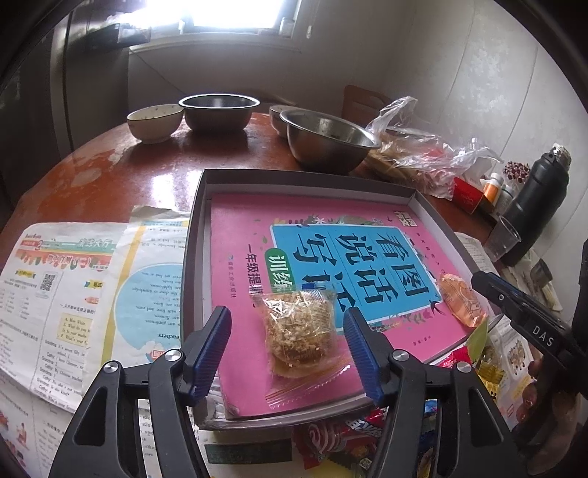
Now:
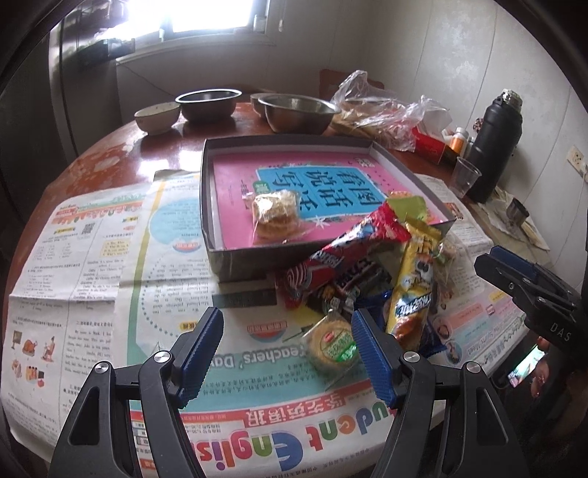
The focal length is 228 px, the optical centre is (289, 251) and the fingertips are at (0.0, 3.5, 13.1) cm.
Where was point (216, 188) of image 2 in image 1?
[211, 256]
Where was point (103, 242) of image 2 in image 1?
[61, 315]
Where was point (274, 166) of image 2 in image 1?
[296, 222]
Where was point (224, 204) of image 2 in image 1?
[221, 291]
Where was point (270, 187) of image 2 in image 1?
[290, 264]
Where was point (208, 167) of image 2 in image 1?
[202, 215]
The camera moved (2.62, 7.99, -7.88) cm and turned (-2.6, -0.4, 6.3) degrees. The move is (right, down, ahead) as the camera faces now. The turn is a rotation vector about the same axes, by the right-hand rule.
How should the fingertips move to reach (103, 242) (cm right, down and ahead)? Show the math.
Same point in image 1: (61, 315)
Lens distortion: too large to triangulate
Depth by eye: about 19.5 cm
Right of the camera: about -21.2 cm
Down from the camera: about -1.0 cm
Offset = (right, down, depth) - fingertips = (-21.2, -1.0, 19.5) - (0.0, 3.5, 13.1) = (-21.2, -4.5, 6.4) cm
Would the fingertips close on that exact spot? no
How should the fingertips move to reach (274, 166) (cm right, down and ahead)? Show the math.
Same point in image 1: (296, 222)
Lens distortion: too large to triangulate
Depth by eye: about 30.8 cm
Right of the camera: about -2.1 cm
Down from the camera: about -12.1 cm
Offset = (right, down, depth) - fingertips = (-2.1, -12.1, 30.8) - (0.0, 3.5, 13.1) = (-2.1, -15.6, 17.7) cm
Would the fingertips close on that exact spot? no
